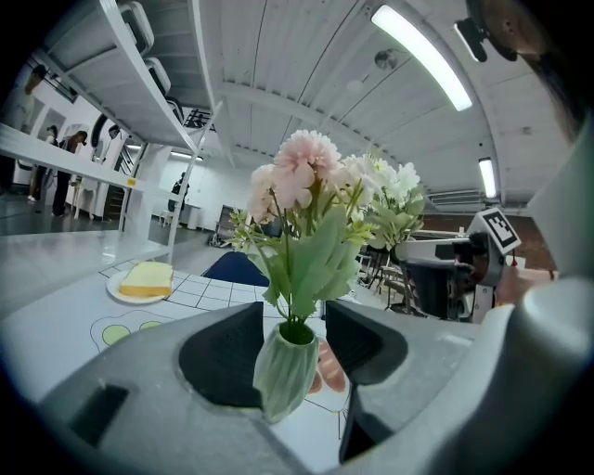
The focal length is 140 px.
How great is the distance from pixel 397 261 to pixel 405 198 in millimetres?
125

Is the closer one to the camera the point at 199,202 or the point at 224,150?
the point at 224,150

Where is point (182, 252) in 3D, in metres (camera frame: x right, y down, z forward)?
(-2.267, 0.367, 2.329)

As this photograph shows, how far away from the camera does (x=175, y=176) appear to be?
3.407 metres

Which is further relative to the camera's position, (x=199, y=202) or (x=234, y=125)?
(x=199, y=202)

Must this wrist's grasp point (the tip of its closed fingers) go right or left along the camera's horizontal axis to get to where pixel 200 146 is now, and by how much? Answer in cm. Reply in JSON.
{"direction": "left", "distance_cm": 83.7}

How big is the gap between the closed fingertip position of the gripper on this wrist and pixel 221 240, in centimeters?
448.8

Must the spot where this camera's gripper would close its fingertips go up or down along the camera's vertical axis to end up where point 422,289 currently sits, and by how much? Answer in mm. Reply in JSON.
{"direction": "down", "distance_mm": 21}

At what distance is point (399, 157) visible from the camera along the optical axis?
2209mm

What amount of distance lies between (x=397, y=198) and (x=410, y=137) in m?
2.663

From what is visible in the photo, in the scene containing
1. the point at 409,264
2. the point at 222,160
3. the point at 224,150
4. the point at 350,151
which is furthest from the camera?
the point at 222,160

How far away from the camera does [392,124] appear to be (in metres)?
1.569

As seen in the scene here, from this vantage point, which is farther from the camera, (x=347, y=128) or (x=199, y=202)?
(x=199, y=202)

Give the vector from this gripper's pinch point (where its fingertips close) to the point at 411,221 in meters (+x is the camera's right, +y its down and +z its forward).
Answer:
(0.159, -0.072, 0.059)

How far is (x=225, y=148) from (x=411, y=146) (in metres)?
4.008

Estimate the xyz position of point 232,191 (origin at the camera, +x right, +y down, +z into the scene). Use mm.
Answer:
(-1977, -1329, 4023)

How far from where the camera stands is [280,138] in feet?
8.883

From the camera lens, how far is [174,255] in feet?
6.765

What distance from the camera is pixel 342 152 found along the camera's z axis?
271.9cm

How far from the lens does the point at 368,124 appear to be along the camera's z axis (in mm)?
1761

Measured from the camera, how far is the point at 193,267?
2.065m

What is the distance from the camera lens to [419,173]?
7.846 feet

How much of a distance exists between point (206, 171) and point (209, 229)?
1.843m

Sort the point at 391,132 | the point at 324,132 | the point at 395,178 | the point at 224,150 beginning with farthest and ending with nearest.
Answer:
the point at 224,150
the point at 324,132
the point at 391,132
the point at 395,178

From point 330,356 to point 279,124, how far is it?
3118 millimetres

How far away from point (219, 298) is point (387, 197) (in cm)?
43.8

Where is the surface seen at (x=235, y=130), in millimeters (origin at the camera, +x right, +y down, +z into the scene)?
(-1386, -2367, 2602)
